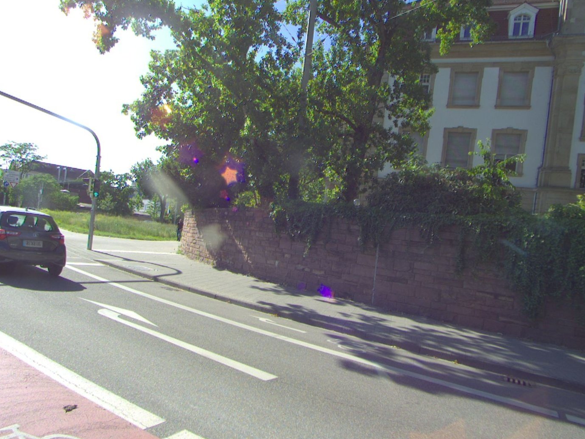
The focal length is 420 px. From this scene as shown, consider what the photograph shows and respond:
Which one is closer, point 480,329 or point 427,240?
point 480,329

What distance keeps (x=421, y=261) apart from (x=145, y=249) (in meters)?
16.3

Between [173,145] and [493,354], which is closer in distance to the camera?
[493,354]

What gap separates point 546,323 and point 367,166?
31.7ft

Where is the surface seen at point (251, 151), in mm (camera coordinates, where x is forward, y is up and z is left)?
(14285, 2202, 1419)

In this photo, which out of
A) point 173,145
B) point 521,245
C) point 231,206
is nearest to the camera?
point 521,245

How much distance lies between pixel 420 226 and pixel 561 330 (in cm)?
358

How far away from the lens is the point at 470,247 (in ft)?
32.9

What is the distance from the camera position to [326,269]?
1240cm

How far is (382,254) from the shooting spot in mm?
11284

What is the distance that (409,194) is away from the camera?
11.4 m

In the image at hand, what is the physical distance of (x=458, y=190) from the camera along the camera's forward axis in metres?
10.9

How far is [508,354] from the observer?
25.3 feet

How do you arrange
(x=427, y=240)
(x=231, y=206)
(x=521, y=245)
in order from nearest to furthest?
(x=521, y=245)
(x=427, y=240)
(x=231, y=206)

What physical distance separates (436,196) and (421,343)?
4625 millimetres

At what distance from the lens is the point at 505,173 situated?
1194cm

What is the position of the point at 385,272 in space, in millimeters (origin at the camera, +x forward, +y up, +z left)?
(11171, -1339, -2433)

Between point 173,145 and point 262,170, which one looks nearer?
point 262,170

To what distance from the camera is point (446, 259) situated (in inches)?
406

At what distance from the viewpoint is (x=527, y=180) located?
94.8ft

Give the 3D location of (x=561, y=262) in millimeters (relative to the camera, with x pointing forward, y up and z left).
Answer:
(8975, -858, -5477)

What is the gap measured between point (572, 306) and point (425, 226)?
3345mm

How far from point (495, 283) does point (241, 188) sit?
12.1 metres
